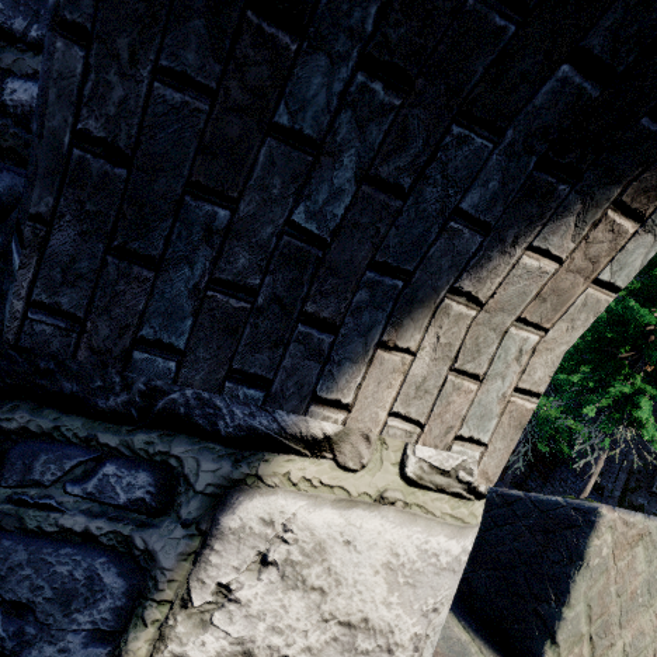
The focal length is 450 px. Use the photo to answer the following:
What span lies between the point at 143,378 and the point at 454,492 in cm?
86

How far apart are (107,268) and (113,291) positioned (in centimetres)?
5

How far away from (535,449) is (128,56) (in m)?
26.1

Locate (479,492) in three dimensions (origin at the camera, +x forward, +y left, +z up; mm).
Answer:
(1304, -415, -449)

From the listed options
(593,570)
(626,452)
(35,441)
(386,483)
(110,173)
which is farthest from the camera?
(626,452)

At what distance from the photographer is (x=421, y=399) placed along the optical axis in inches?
45.5

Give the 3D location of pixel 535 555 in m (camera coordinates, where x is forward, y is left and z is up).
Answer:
(2.60, -1.12, -1.22)

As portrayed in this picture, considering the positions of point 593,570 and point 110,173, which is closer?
point 110,173

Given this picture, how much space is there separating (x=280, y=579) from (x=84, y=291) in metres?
0.83

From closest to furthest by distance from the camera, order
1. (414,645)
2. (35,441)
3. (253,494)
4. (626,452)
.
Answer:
(35,441)
(253,494)
(414,645)
(626,452)

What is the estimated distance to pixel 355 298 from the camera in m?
1.02

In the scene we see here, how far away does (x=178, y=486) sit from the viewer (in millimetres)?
1020

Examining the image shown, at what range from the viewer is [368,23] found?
71 cm

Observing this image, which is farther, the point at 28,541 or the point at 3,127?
the point at 28,541

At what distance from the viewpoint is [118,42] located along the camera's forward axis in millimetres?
684

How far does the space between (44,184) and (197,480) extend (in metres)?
0.69

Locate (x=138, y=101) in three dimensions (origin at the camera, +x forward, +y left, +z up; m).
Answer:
(0.74, 0.33, 0.39)

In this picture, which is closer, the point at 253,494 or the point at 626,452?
the point at 253,494

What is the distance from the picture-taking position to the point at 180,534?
1.04 meters

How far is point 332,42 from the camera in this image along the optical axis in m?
0.73

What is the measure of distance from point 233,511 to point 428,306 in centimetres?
67

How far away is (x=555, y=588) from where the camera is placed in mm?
2448

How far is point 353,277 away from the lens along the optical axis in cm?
100
